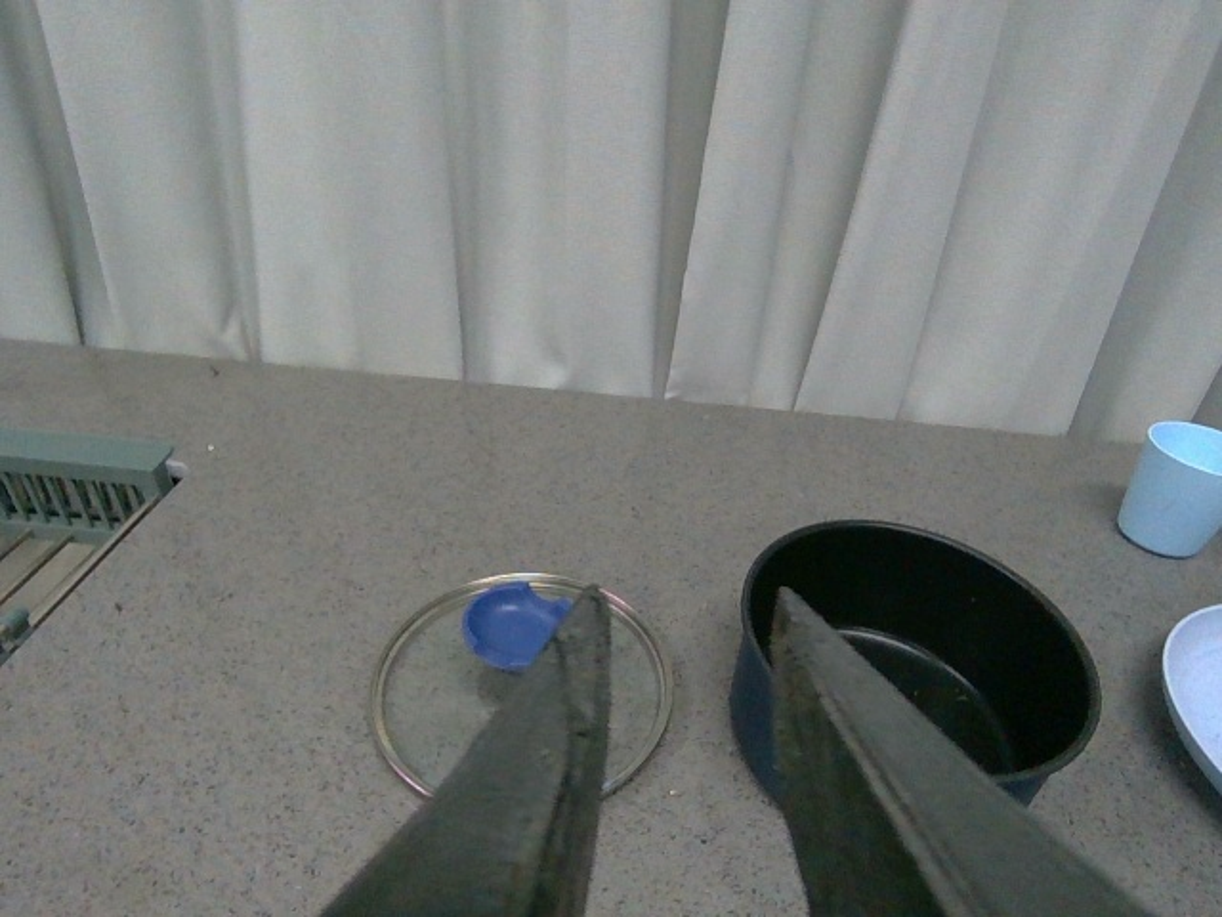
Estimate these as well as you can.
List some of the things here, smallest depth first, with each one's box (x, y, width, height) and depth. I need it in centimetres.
glass pot lid: [370, 573, 304, 226]; 42.7 cm
black pot: [729, 522, 371, 282]; 44.4 cm
white plate: [1163, 606, 59, 187]; 47.8 cm
light blue cup: [1117, 422, 105, 136]; 56.1 cm
white curtain: [0, 0, 1222, 439]; 63.3 cm
gray dish rack: [0, 428, 174, 235]; 63.3 cm

